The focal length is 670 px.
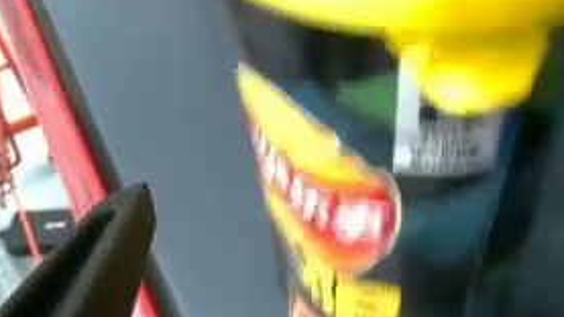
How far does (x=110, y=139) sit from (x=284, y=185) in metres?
0.255

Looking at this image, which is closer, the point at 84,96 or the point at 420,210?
the point at 420,210

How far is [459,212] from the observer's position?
11.2cm

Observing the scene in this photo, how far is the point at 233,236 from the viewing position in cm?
32.1

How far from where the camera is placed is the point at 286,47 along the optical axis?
99 mm

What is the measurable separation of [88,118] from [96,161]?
3.1cm

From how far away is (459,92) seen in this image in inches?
3.52

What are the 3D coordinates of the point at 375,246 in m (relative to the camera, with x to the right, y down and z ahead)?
(0.018, 0.017, 0.123)

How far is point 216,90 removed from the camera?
15.18 inches

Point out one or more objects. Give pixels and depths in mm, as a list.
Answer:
- can (400, 250): 122 mm

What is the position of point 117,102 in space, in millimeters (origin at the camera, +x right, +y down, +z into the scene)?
(-89, -30, 385)

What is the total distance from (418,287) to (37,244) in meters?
1.273

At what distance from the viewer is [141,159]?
0.356 meters

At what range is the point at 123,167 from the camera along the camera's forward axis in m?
0.353

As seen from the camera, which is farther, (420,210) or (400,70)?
(420,210)

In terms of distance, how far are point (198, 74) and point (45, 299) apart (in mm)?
308

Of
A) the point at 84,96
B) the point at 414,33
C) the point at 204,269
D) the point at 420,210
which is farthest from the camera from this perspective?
the point at 84,96

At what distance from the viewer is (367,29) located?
0.287 feet
